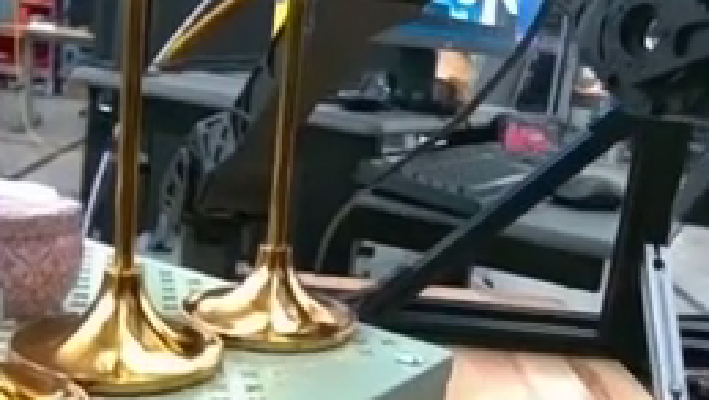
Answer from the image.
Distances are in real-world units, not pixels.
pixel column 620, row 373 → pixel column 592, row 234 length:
25.3 centimeters
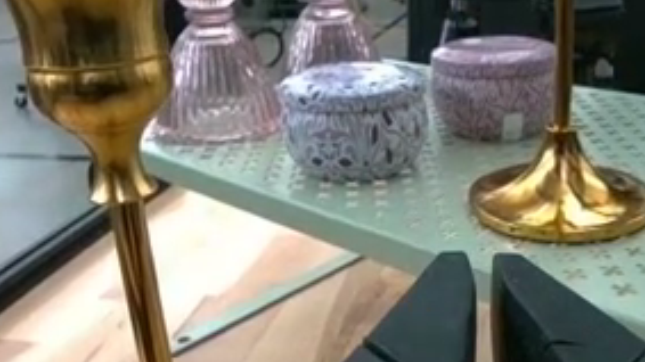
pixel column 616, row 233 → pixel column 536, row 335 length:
17.3 centimeters
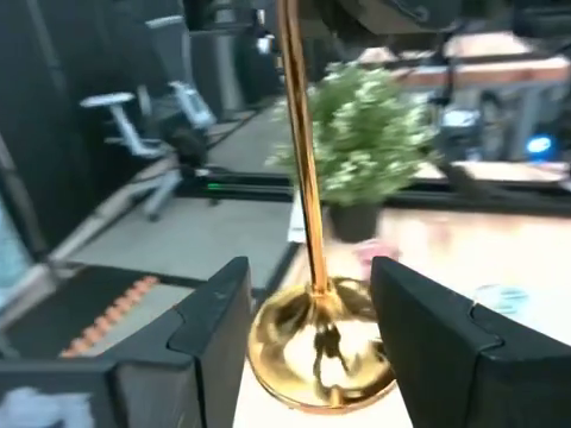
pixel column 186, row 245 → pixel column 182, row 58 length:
112.3 centimeters
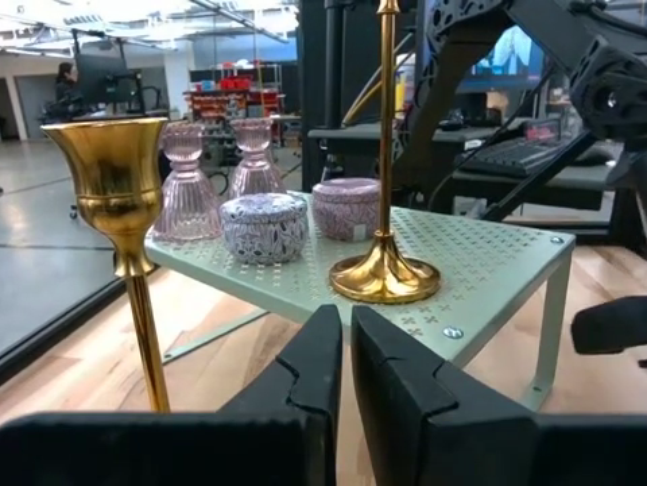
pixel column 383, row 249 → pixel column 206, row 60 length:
430.1 centimeters
